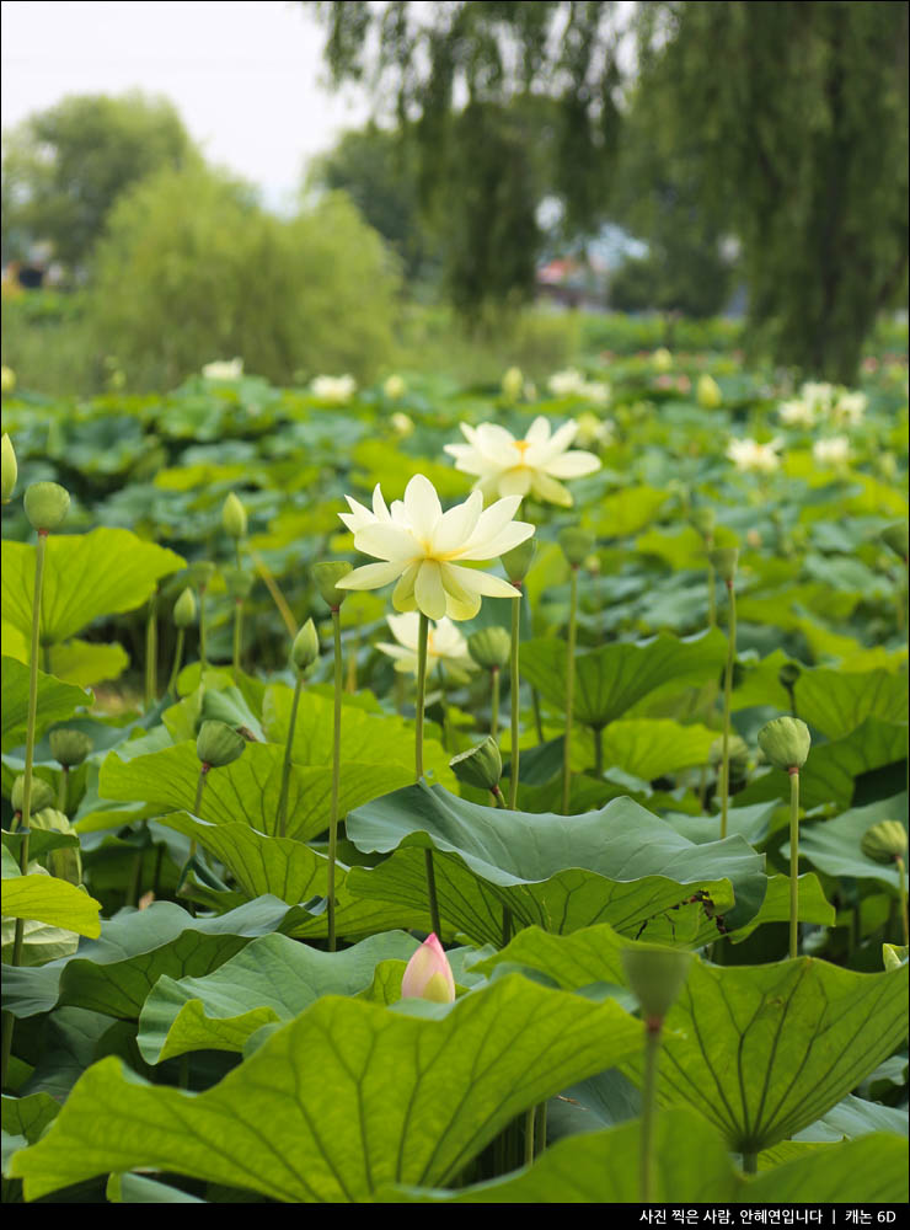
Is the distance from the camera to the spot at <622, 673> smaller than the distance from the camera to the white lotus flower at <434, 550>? no
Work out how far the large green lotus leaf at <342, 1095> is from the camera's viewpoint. In camera coordinates, the large green lotus leaf at <342, 1095> has a depth of 1.52 m.
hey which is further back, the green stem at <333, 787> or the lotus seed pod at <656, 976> Of the green stem at <333, 787> and the lotus seed pod at <656, 976>, the one with the larger depth is the green stem.
